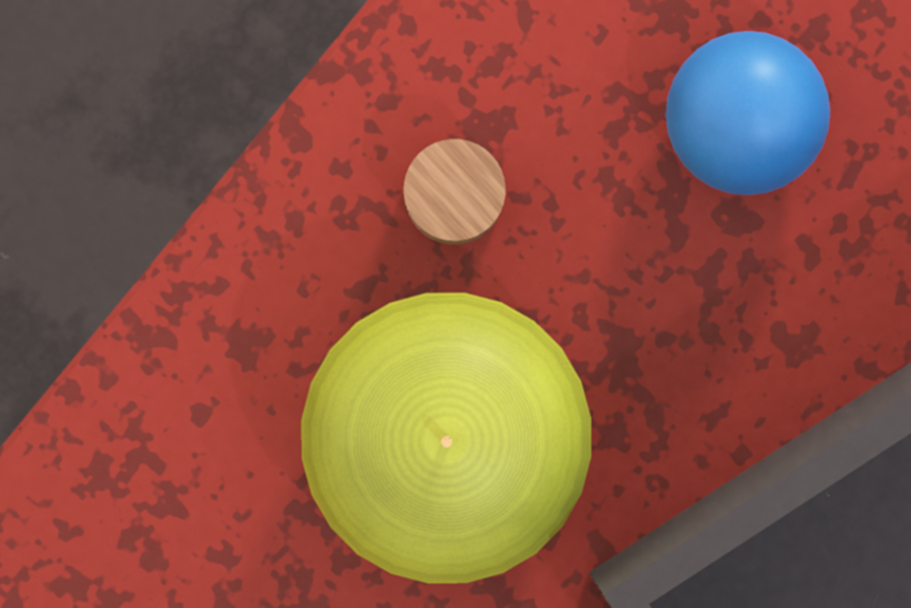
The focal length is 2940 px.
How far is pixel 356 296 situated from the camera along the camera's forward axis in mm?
793

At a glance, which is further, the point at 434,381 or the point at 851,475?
the point at 851,475

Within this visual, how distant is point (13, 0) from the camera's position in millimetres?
1500

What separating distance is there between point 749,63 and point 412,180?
0.303 feet

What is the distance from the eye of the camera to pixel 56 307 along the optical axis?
149.7cm

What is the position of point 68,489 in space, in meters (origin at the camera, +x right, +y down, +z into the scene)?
(-0.104, 0.050, 0.792)

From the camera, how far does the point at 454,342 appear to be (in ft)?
2.398

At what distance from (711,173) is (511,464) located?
0.321 ft

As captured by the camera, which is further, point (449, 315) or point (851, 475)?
point (851, 475)

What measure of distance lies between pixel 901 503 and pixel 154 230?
76.4 cm

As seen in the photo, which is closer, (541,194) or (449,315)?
(449,315)

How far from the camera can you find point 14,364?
1.496 meters

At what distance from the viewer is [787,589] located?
2.589 ft

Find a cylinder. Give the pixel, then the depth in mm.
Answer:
(454, 191), 768 mm

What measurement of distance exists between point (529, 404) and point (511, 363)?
0.011m

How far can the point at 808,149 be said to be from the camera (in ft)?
2.496

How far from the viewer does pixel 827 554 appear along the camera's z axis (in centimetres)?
78.9

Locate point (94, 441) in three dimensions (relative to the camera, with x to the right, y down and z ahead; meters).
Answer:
(-0.097, 0.037, 0.792)
